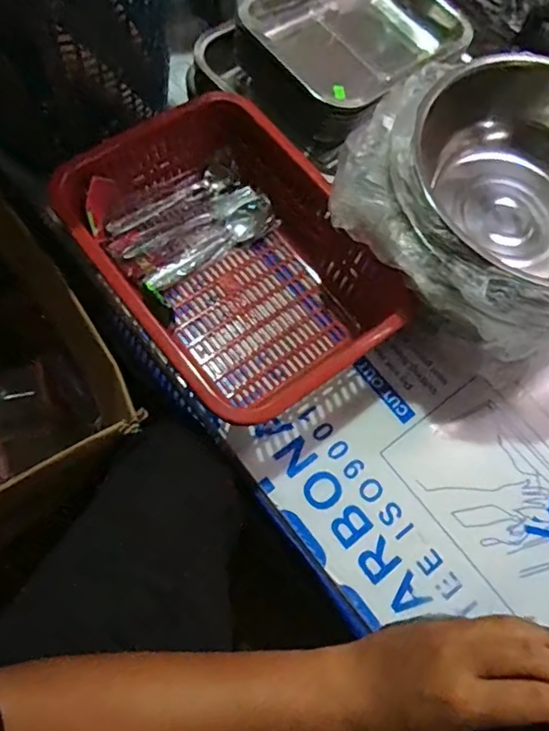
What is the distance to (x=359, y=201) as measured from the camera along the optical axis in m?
0.529

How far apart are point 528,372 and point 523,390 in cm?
2.3

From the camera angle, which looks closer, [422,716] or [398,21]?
[422,716]

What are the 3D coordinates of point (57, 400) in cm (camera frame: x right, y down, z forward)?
(-41.1, 6.8, 98.1)

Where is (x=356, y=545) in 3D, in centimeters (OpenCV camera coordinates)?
(8.2, 18.3, 52.2)

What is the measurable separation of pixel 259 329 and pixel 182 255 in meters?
0.126

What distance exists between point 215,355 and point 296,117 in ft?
1.013

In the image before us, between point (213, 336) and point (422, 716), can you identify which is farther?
point (213, 336)

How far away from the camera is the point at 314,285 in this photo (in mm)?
638

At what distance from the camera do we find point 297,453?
1.813 ft

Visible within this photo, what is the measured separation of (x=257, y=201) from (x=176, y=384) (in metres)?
0.233

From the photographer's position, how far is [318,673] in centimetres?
32.9

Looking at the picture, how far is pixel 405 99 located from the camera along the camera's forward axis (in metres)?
0.568

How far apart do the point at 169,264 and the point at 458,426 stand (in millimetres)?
374

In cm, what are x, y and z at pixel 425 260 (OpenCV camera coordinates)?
(13.5, -9.2, 49.2)

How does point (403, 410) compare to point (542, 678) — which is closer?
point (542, 678)

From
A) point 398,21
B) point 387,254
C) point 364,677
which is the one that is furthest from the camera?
point 398,21

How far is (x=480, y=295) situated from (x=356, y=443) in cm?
19.3

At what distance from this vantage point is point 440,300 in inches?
19.73

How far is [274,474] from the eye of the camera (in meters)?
0.542

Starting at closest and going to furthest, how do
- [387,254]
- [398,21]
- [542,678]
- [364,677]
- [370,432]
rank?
[542,678], [364,677], [387,254], [370,432], [398,21]

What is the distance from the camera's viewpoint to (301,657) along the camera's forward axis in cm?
34.1

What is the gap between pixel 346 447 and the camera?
562 millimetres
